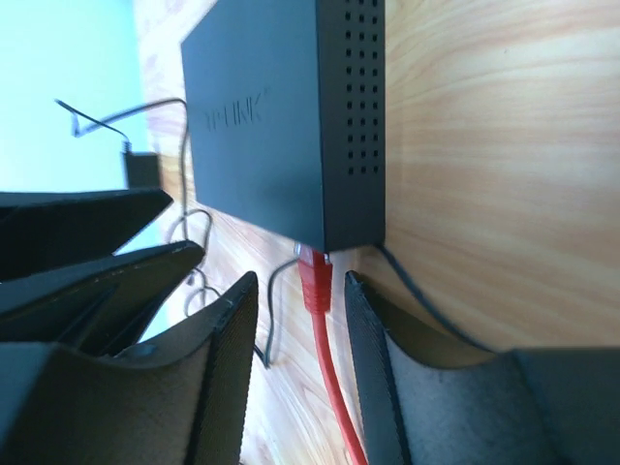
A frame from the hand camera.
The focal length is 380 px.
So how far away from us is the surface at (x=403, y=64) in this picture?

About 111 millimetres.

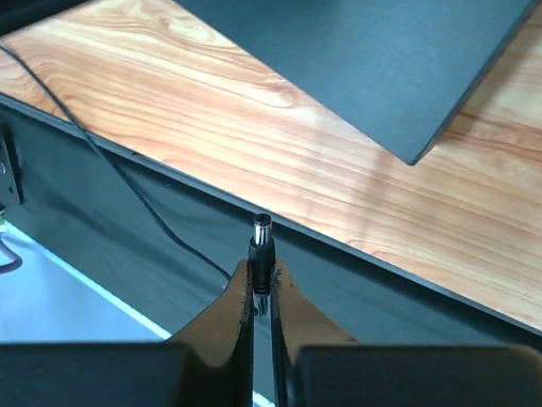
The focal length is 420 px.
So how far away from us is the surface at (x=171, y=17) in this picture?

About 193 millimetres.

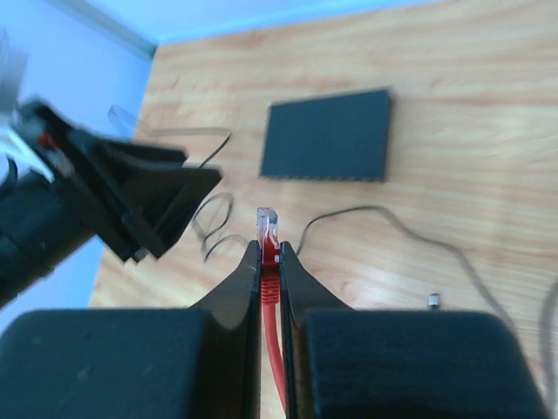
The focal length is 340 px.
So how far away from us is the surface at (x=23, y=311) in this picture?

About 628 millimetres.

